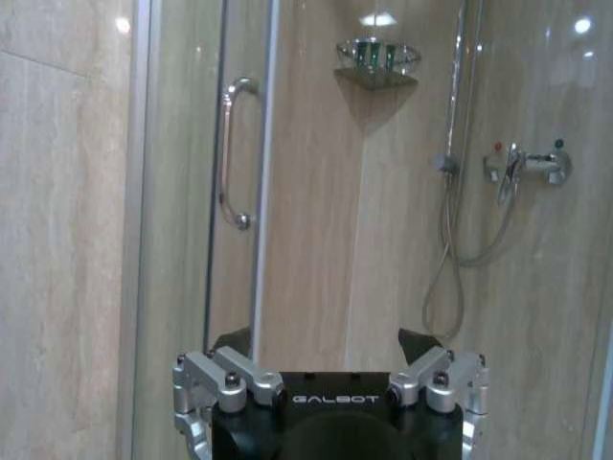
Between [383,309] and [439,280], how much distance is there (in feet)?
0.722

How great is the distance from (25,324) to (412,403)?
765 mm

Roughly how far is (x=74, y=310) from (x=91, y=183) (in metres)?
0.203

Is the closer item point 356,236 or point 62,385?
point 62,385

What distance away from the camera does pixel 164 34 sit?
0.673 m

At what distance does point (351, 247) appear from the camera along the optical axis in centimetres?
121.2

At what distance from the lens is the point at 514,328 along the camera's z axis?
2.733 feet

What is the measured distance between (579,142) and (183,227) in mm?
986

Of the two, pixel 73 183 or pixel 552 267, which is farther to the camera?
pixel 552 267

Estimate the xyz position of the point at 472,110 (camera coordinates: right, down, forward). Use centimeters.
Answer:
(48.8, -28.3, 91.6)

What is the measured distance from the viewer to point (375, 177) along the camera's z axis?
3.812ft

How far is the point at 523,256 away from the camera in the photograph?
0.824 meters

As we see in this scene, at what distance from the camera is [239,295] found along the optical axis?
878 millimetres

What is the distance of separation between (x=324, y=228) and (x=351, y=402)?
0.986 metres

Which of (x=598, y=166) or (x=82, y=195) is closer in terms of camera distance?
(x=82, y=195)

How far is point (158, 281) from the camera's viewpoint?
2.392ft

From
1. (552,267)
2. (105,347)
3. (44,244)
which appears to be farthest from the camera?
(552,267)

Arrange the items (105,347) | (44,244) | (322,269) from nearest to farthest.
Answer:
(44,244)
(105,347)
(322,269)

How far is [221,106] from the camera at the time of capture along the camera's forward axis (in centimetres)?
40.2

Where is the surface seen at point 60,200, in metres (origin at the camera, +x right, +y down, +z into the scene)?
(-0.496, -0.055, 0.616)

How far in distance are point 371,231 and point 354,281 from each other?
162 millimetres

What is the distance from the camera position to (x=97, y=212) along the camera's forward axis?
65.9 cm

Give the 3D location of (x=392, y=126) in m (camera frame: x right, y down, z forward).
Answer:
(0.301, -0.302, 1.117)
